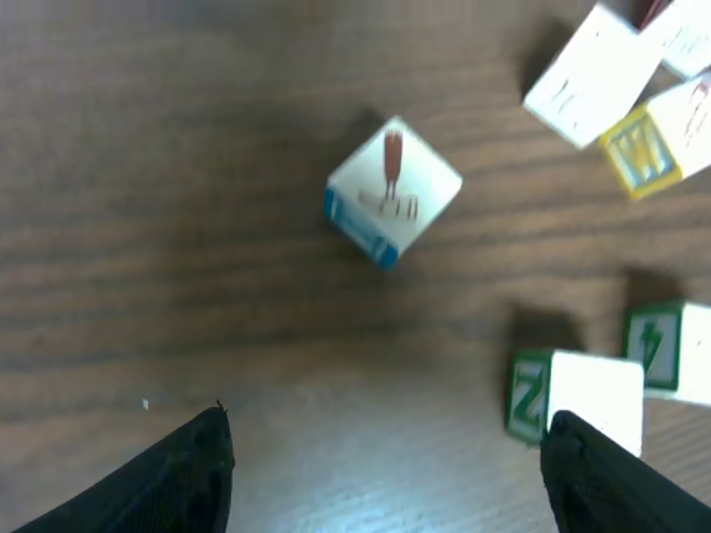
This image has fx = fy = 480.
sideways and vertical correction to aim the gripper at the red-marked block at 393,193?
0.1 inches to the right, then 1.1 inches up
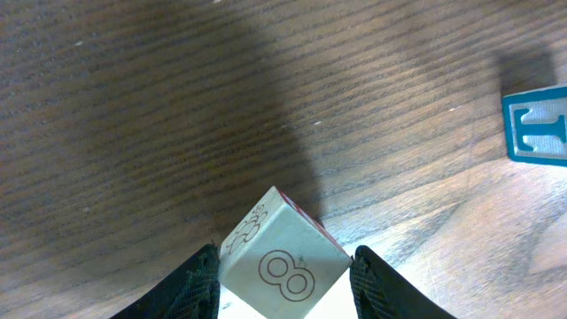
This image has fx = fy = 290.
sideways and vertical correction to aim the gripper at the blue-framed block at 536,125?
4.0 inches to the right, then 1.4 inches up
